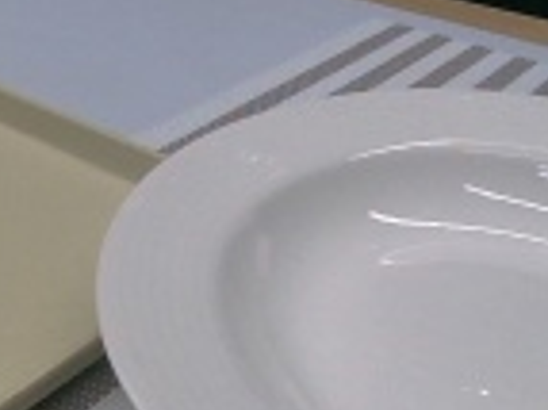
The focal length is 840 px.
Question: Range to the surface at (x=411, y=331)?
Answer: About 0.233m

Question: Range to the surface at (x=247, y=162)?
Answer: About 0.258m

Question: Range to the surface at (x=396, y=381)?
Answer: About 0.217m

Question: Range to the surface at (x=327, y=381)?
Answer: About 0.214m

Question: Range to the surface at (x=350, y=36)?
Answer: About 0.443m

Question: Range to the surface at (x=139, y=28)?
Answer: About 0.439m

